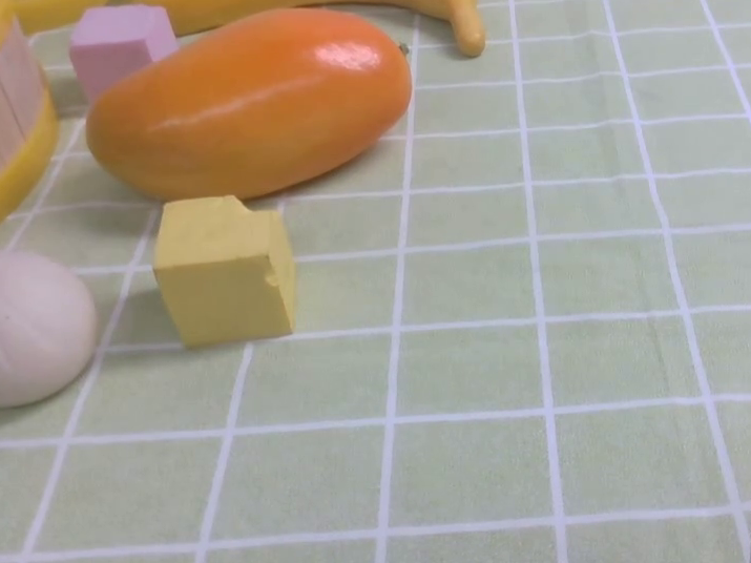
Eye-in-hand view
How long is the glossy orange mango, as best you can tell, in cm? Roughly is fine.
Probably 12 centimetres.

how wide would u say the glossy orange mango is
Report lengths in cm. Roughly is fine.
6 centimetres wide.

For this image, determine the depth of the yellow foam cube. Report lengths in cm. Roughly is fine.
Close to 30 centimetres.

